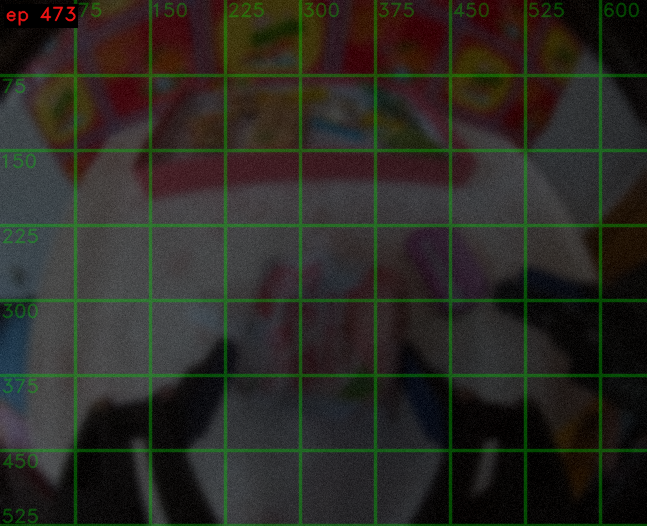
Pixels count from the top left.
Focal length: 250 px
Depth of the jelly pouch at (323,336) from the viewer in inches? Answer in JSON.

{"estimate_in": 3.8}

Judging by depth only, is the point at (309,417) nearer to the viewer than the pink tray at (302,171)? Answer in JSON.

{"estimate": true}

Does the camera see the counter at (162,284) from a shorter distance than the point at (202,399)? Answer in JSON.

{"estimate": false}

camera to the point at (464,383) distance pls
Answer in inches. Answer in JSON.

{"estimate_in": 4.6}

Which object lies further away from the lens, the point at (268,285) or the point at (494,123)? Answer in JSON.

{"estimate": "point at (494,123)"}

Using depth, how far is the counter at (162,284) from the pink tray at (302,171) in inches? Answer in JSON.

{"estimate_in": 4.7}

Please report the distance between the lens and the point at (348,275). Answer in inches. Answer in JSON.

{"estimate_in": 4.2}

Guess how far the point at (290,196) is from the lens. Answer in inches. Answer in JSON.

{"estimate_in": 6.5}

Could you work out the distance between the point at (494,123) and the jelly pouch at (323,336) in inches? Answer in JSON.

{"estimate_in": 17.9}

